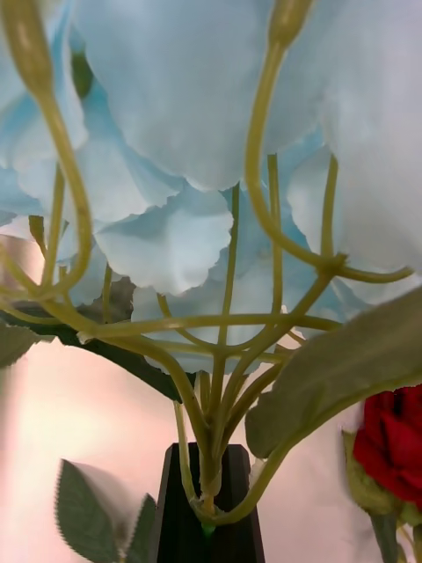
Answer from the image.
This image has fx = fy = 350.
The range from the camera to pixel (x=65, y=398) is 23 cm.
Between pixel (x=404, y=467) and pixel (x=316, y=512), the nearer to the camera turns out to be pixel (x=404, y=467).
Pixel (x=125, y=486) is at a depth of 24 cm.
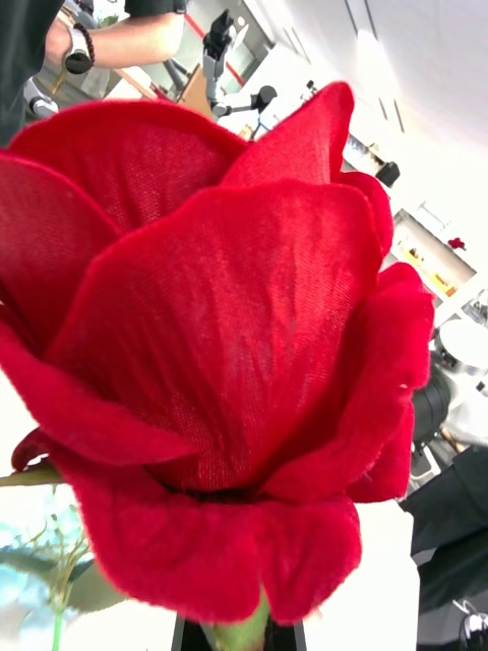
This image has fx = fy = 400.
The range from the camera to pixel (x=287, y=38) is 489 cm.
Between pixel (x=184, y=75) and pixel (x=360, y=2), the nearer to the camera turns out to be pixel (x=360, y=2).
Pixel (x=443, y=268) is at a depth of 464 cm.
